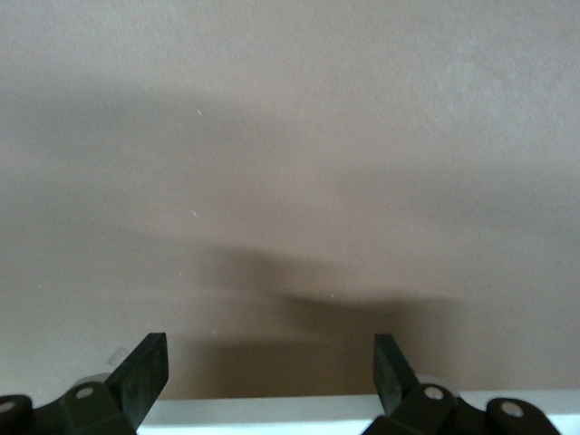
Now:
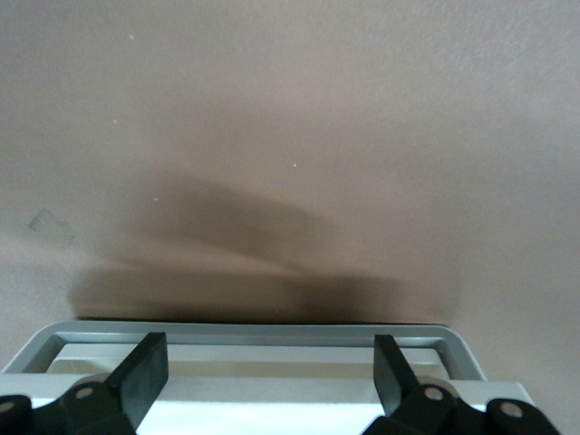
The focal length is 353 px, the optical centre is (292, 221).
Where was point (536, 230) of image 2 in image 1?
[567, 332]
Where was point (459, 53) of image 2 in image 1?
[459, 198]
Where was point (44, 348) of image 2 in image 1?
out of view
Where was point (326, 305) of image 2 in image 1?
hidden
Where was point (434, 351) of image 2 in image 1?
out of view
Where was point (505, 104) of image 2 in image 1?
[508, 231]
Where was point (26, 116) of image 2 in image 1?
[112, 277]
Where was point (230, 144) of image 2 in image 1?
[276, 284]
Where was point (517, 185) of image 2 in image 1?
[537, 294]
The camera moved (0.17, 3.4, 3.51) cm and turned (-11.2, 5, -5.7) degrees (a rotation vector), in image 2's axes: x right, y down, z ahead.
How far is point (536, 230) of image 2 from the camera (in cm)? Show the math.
Match in image 1: (567, 332)
Lens distortion: small
Corrected for the turn = (567, 332) rotated by (11.2, -5, 5.7) degrees = (502, 278)
Disparity in y = 278 − 230 = 48 px
Pixels from centre = 278 − 221 = 57 px
Depth = (focal length × move down − pixels from centre × move ahead) / disparity = (353 × 3.4 − 57 × 3.51) / 48 = (1200.2 − 200.07) / 48 = 1000.13 / 48 = 20.8 cm
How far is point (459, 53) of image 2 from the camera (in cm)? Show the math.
Match in image 1: (459, 198)
Lens distortion: small
Corrected for the turn = (459, 198) rotated by (11.2, -5, 5.7) degrees = (431, 144)
Disparity in y = 144 − 53 = 91 px
Pixels from centre = 144 − 221 = -77 px
Depth = (focal length × move down − pixels from centre × move ahead) / disparity = (353 × 3.4 − (-77) × 3.51) / 91 = (1200.2 − (-270.27)) / 91 = 1470.47 / 91 = 16.2 cm
